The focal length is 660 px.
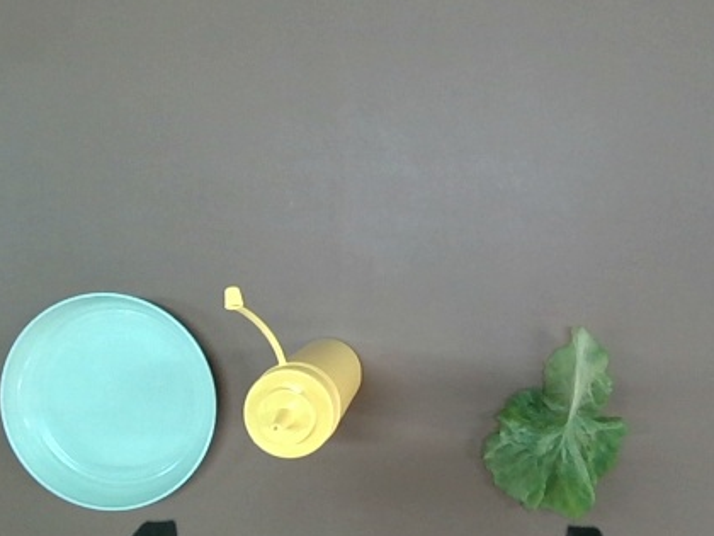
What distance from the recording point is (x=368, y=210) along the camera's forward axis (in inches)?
23.59

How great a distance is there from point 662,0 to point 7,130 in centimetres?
60.3

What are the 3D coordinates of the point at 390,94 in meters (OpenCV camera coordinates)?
(0.031, -0.154, 0.595)

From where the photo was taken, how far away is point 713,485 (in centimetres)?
56.1

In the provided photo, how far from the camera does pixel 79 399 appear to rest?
628 mm

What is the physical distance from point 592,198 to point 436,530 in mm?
336

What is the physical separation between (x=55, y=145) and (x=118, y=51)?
0.103 meters

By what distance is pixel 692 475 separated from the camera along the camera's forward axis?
22.18 inches

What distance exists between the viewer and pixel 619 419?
22.21 inches

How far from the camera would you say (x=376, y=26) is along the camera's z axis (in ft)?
1.957

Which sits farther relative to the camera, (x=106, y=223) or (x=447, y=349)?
(x=106, y=223)

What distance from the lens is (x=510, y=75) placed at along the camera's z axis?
581mm

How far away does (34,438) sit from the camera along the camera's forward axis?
0.627m

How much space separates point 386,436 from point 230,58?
1.215ft

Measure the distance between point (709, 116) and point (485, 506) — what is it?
1.328 ft

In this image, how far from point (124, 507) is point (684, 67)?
63.7cm

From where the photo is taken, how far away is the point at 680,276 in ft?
1.846

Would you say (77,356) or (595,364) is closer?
(595,364)

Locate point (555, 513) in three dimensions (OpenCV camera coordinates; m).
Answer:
(0.182, 0.226, 0.580)

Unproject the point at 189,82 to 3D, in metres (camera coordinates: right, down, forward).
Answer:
(-0.149, -0.167, 0.620)

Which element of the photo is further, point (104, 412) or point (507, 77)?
point (104, 412)
